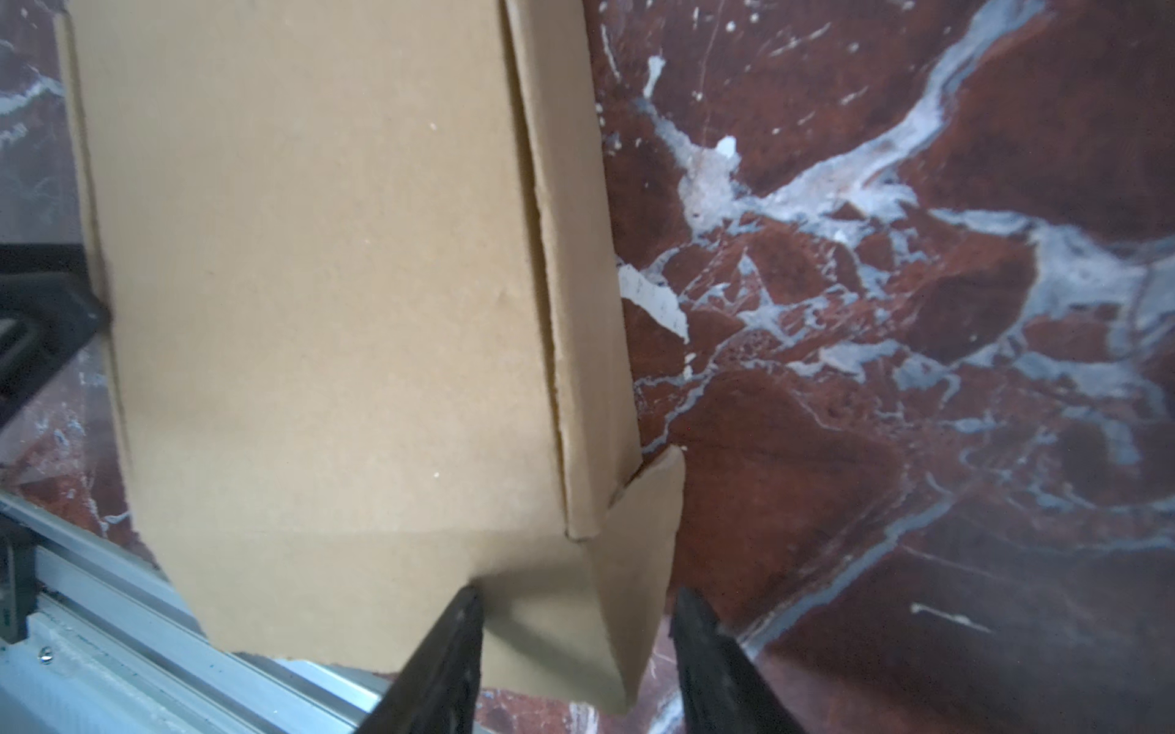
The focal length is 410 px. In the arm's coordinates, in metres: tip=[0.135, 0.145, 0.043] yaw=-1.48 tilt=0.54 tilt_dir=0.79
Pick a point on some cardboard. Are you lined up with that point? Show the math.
Cardboard: at (340, 169)
Going straight down, the gripper lands at: (575, 605)
Offset right in the picture ≈ -0.052 m
Offset up in the picture ≈ 0.092 m
Picture right, in the arm's axes = (cos(yaw), sin(yaw)) = (cos(-1.48), sin(-1.48)) = (0.091, -0.996)
Picture up, in the arm's axes = (-sin(yaw), cos(yaw)) = (0.996, 0.091)
Move = offset right · picture right + offset up · picture up = -0.052 · (0.091, -0.996) + 0.092 · (0.996, 0.091) = (0.087, 0.060) m
Goal = tip + move = (0.135, 0.145) + (0.087, 0.060) = (0.222, 0.205) m
Distance to move = √(0.087² + 0.060²) = 0.106 m
Lined up (within 0.02 m)? 0.106 ≥ 0.02, so no
